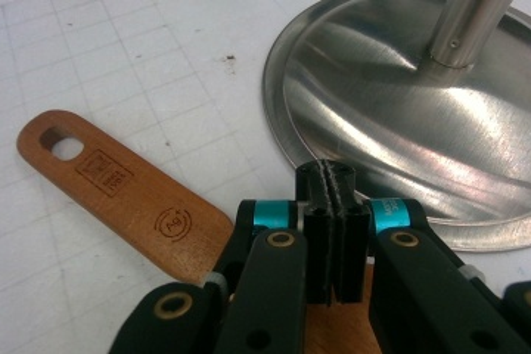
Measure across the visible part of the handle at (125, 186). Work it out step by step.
True span ≈ 2.4 cm
Opposite edges: (101, 220), (144, 160)
Span in pixels = sqrt((144 - 101)^2 + (220 - 160)^2) = 74 px
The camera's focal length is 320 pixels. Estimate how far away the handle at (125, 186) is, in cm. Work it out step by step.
Depth = focal length * true span / span in pixels = 320 * 2.4 / 74 = 10.4 cm
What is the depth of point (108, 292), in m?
0.100
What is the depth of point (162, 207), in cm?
10.5
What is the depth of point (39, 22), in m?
0.164
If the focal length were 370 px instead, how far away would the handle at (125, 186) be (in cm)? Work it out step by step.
Depth = focal length * true span / span in pixels = 370 * 2.4 / 74 = 12.0 cm
